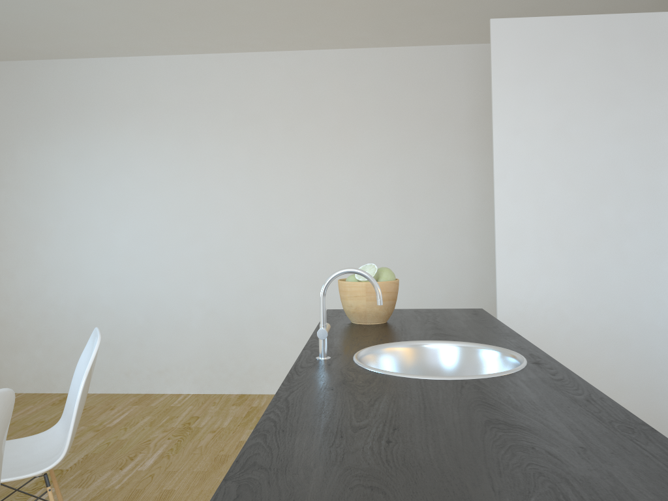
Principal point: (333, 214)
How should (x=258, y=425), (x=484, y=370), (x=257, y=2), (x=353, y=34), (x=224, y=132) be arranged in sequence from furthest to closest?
(x=224, y=132)
(x=353, y=34)
(x=257, y=2)
(x=484, y=370)
(x=258, y=425)

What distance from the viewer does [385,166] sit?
4.50 metres

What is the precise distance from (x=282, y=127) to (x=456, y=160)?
1387 mm

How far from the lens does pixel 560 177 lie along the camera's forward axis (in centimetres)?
308

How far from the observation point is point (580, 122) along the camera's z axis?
121 inches

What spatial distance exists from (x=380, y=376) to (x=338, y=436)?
358mm

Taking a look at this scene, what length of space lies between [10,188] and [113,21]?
1782mm

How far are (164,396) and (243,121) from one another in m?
2.24

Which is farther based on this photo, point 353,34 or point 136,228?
point 136,228

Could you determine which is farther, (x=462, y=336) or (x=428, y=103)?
(x=428, y=103)

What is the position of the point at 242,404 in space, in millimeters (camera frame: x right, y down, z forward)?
(-668, 1401, 4241)

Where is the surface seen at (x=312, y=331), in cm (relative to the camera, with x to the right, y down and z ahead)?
(-17, 92, 450)

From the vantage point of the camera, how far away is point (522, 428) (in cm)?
87

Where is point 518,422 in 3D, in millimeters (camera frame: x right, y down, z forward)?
(286, 324, 897)

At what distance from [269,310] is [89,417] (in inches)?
57.3

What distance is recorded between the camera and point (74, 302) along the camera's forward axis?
4643 mm

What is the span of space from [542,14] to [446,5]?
706 millimetres

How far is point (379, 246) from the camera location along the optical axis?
4.49m

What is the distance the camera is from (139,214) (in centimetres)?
463

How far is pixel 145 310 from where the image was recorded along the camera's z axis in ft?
15.1

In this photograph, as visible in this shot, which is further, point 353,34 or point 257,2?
point 353,34

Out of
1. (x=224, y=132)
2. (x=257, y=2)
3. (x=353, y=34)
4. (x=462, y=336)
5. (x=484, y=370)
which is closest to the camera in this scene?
(x=484, y=370)

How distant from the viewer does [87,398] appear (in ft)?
14.6
